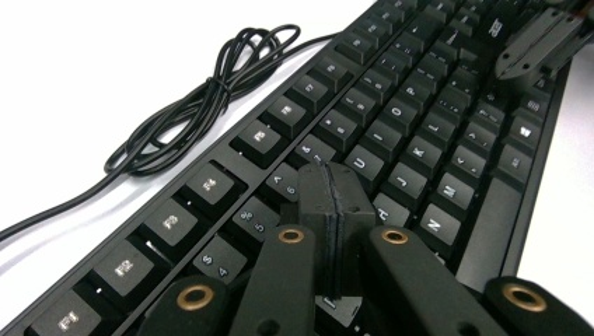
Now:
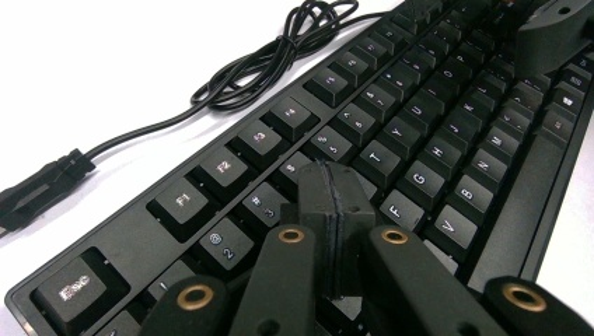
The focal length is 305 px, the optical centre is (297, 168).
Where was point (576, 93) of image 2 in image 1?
[534, 120]
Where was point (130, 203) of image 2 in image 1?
[2, 332]
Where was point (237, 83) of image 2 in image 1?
[160, 139]
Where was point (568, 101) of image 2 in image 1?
[525, 132]
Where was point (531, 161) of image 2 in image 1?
[487, 212]
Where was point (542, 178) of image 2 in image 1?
[499, 231]
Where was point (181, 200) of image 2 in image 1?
[68, 322]
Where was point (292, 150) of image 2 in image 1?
[213, 231]
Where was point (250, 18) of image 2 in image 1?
[182, 53]
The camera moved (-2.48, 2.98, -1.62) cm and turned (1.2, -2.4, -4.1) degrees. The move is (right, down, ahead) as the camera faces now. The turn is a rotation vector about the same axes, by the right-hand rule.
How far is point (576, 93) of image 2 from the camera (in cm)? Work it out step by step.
Same point in image 1: (534, 120)
Lens distortion: small
Corrected for the turn = (534, 120) rotated by (-1.2, 2.4, 4.1) degrees = (557, 143)
Parallax in y = 143 − 93 = 50 px
Pixels from centre = 143 − 168 = -25 px
Depth = (focal length × move down − pixels from centre × move ahead) ÷ parallax = (305 × 2.98 − (-25) × (-1.62)) ÷ 50 = (908.9 − 40.5) ÷ 50 = 868.4 ÷ 50 = 17.4 cm
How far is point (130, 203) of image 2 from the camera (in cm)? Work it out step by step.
Same point in image 1: (2, 332)
Lens distortion: small
Corrected for the turn = (2, 332) rotated by (-1.2, 2.4, 4.1) degrees = (12, 313)
Parallax in x = 12 − 130 = -118 px
Pixels from centre = 12 − 297 = -285 px
Depth = (focal length × move right − pixels from centre × move ahead) ÷ parallax = (305 × (-2.48) − (-285) × (-1.62)) ÷ (-118) = (-756.4 − 461.7) ÷ (-118) = -1218.1 ÷ (-118) = 10.3 cm
